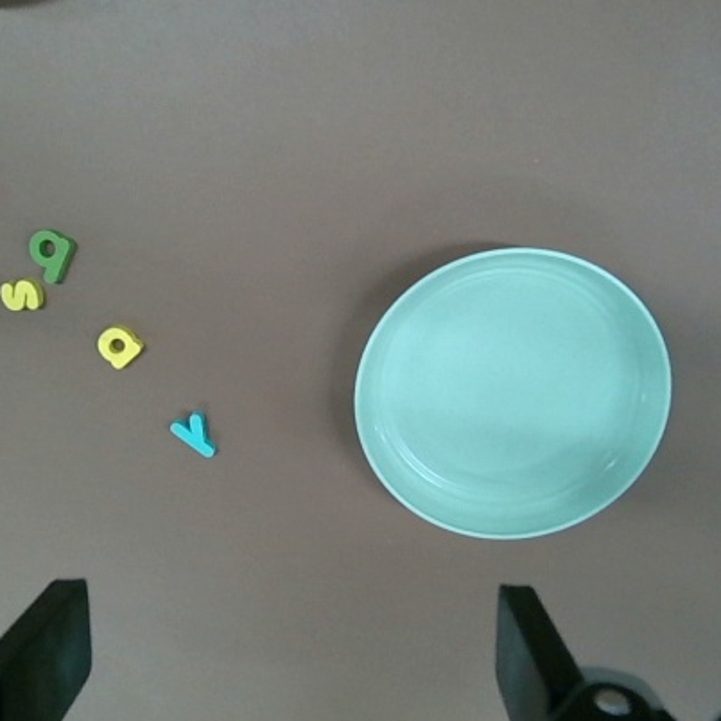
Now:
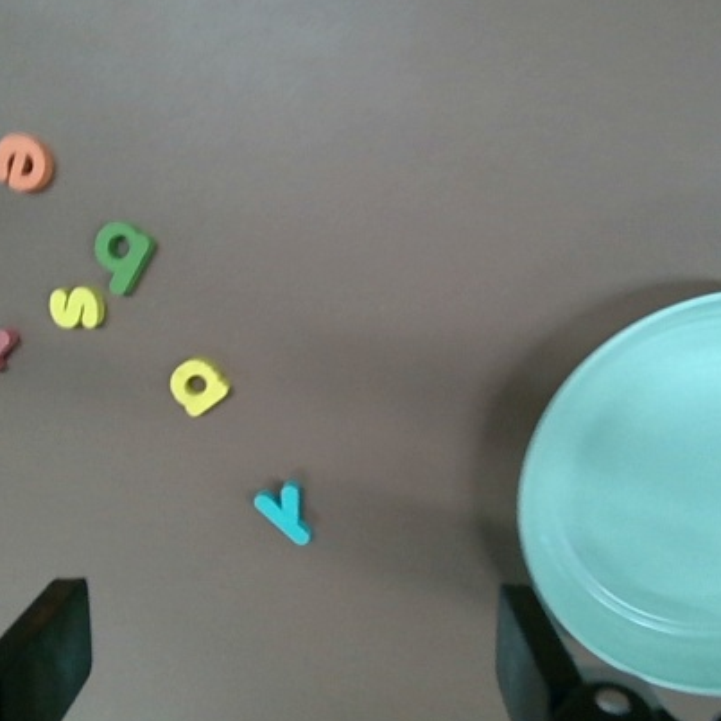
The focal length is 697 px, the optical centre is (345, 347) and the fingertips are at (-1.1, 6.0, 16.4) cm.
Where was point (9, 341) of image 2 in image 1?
out of view
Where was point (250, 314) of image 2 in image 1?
[151, 290]
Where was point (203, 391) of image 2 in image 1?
[123, 350]
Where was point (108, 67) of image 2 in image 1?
[22, 114]
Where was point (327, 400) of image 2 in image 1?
[215, 349]
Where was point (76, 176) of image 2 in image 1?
[8, 197]
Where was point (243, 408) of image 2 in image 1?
[154, 359]
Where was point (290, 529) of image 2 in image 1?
[199, 446]
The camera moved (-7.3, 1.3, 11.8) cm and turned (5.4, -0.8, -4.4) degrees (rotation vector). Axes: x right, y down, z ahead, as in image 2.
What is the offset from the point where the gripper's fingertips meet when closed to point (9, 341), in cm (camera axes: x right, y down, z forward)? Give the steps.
In image 1: out of view, so can't triangulate
Depth ≈ 34.7 cm
Right of the camera ≈ -16.9 cm
Down from the camera ≈ -0.3 cm
Offset = (right, down, depth) − fingertips = (-16.9, -0.3, 34.7) − (-1.1, 6.0, 16.4) = (-15.8, -6.3, 18.3) cm
Between the fingers? no
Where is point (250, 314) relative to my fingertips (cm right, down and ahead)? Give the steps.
In image 1: (151, 290)
Lens distortion: small
Without the rotation = (151, 290) rotated by (-5.4, 0.8, 4.4) degrees = (165, 342)
Disparity in x = 165 − 250 = -85 px
Pixels from centre = 165 − 345 = -180 px
Depth = (focal length × move right − pixels from centre × move ahead) ÷ disparity = (697 × (-7.3) − (-180) × 11.8) ÷ (-85) = (-5088.1 − (-2124)) ÷ (-85) = -2964.1 ÷ (-85) = 34.9 cm
Right of the camera = (x − centre x) × depth ÷ focal length = (250 − 345) × 34.9 ÷ 697 = -4.8 cm
Down from the camera = (y − centre y) × depth ÷ focal length = (314 − 347) × 34.9 ÷ 697 = -1.7 cm
Offset = (right, down, depth) − fingertips = (-4.8, -1.7, 34.9) − (-1.1, 6.0, 16.4) = (-3.7, -7.7, 18.5) cm
Between the fingers? no
